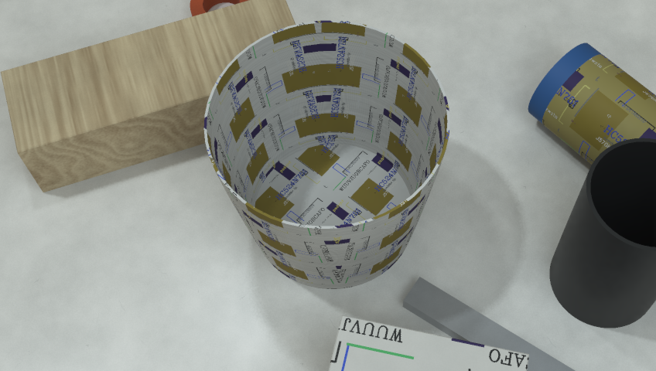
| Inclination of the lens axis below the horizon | 62° |
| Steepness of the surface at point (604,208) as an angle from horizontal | 90° |
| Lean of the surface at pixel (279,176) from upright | 90° |
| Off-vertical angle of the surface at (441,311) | 90° |
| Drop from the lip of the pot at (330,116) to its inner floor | 13.6 centimeters |
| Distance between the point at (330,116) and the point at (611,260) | 24.7 centimeters |
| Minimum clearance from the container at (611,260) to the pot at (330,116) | 8.9 centimeters |
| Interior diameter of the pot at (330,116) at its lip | 15.6 centimeters |
